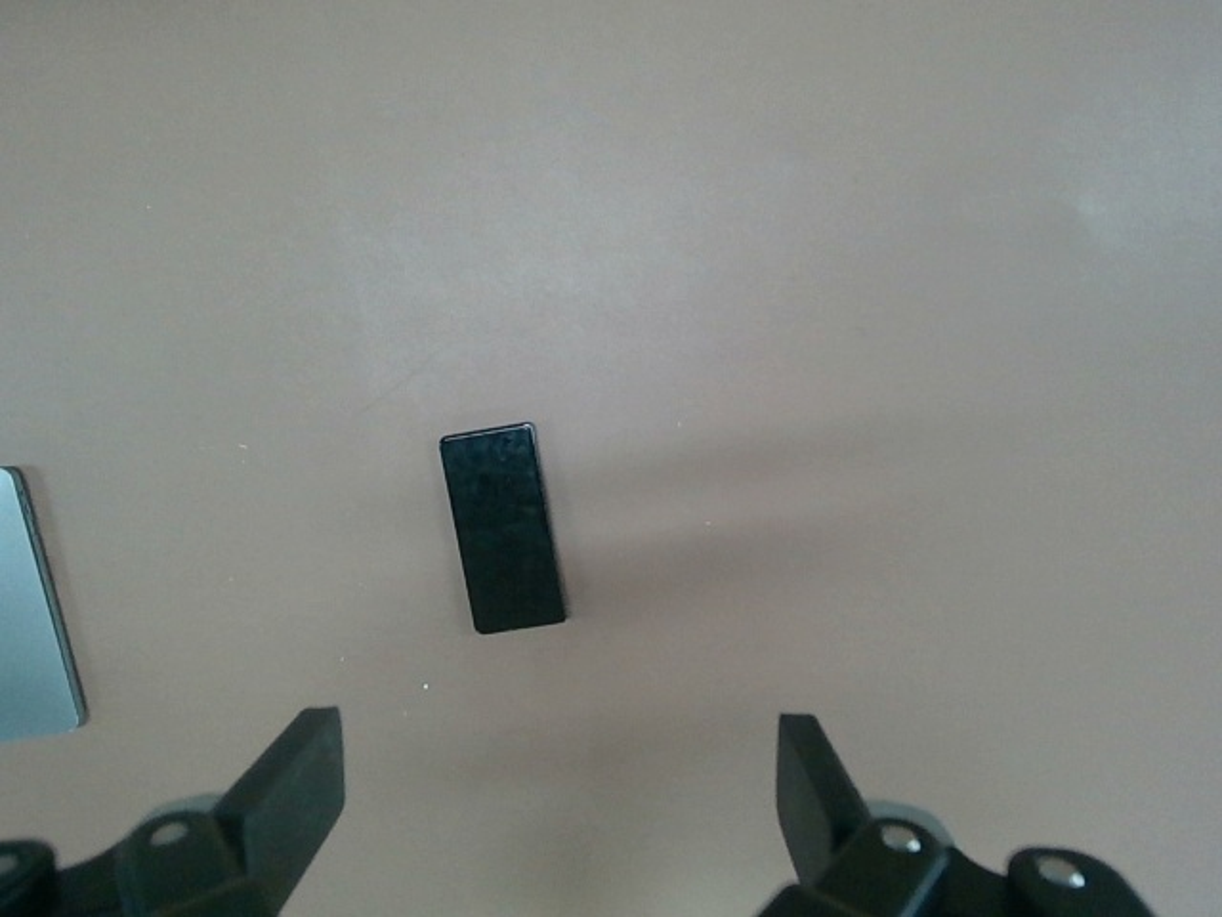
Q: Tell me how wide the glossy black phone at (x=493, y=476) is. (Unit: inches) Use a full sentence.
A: The glossy black phone at (x=493, y=476) measures 3 in across.
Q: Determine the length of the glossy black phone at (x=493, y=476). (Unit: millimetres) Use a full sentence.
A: Tip to tip, the glossy black phone at (x=493, y=476) measures about 155 mm.
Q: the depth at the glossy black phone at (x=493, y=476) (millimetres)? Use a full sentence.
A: The range from the camera to the glossy black phone at (x=493, y=476) is 561 mm.
